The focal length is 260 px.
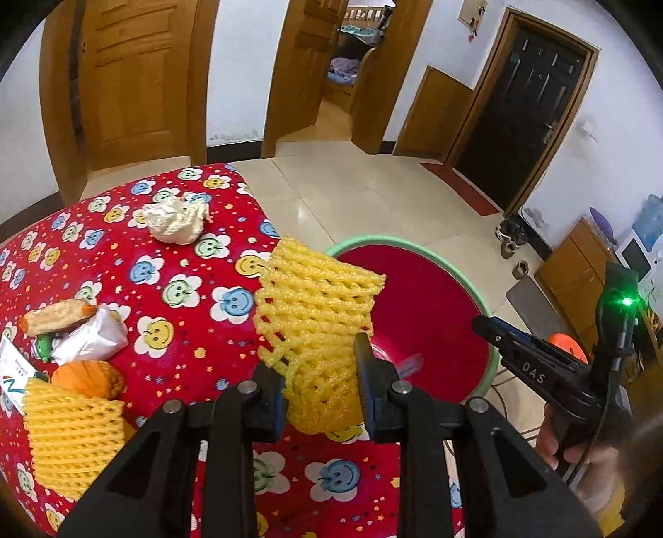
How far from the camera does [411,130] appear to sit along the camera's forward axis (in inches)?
72.86

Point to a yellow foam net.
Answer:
[315,298]

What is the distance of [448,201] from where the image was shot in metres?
1.70

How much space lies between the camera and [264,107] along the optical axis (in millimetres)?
1201

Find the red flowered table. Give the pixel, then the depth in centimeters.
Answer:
[187, 265], 21.5 centimeters

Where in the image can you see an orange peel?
(87,377)

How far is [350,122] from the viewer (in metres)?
2.41

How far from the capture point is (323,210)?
1251 millimetres

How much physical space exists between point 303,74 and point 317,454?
2088 millimetres

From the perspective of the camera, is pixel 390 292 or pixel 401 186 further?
pixel 401 186

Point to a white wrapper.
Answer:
[91,339]

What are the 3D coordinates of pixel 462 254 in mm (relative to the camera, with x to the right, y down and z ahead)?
(760, -109, 1299)

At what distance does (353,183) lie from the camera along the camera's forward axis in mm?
1496

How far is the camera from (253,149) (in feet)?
4.54

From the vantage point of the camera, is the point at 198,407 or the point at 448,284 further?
the point at 448,284

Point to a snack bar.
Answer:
[54, 321]

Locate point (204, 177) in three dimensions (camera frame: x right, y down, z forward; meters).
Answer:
(-0.174, -0.137, 0.311)

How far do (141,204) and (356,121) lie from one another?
7.047 ft

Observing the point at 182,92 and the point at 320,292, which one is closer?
the point at 320,292

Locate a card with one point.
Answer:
[13,373]

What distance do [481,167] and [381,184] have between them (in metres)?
1.34

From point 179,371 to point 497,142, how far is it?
8.854ft

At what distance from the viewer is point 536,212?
1.57m
